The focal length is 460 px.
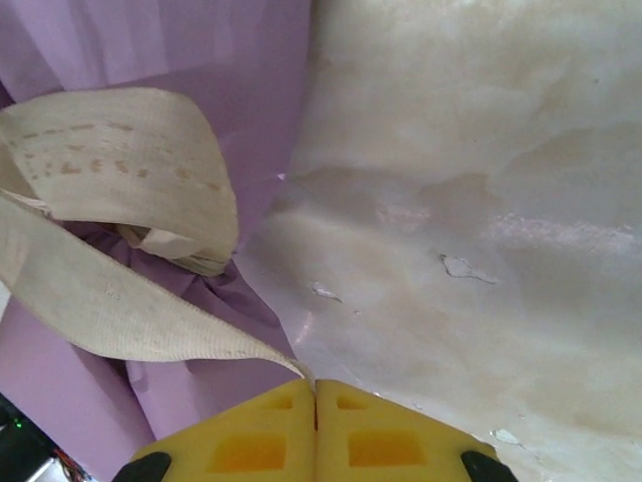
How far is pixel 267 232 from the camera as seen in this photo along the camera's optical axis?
0.16 metres

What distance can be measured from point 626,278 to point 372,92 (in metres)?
0.08

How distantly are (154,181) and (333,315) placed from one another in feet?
0.33

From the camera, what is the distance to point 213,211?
0.09 metres

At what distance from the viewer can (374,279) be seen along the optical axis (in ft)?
0.49

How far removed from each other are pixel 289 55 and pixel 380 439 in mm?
78

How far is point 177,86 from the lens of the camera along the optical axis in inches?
3.38

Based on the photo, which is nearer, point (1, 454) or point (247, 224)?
point (247, 224)

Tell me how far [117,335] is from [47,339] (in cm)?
3.4

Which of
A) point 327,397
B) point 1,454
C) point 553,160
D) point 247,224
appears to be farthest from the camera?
point 1,454

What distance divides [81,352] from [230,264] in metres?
0.05

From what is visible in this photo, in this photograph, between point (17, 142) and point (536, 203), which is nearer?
point (17, 142)

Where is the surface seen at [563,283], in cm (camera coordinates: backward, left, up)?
(-12.0, -6.3, -1.1)

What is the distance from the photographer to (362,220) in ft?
0.46

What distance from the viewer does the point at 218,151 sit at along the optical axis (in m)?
0.09

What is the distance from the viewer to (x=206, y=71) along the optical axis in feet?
0.29

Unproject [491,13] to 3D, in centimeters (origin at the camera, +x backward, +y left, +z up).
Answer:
(-9.4, -3.5, 4.7)

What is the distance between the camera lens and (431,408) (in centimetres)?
17.3

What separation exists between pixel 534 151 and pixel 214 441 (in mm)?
90

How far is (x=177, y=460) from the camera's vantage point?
0.06 metres

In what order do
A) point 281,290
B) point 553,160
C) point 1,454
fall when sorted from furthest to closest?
point 1,454, point 281,290, point 553,160

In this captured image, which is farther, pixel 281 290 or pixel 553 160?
pixel 281 290

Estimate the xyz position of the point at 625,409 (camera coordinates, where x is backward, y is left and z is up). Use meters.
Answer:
(-0.133, -0.087, -0.048)
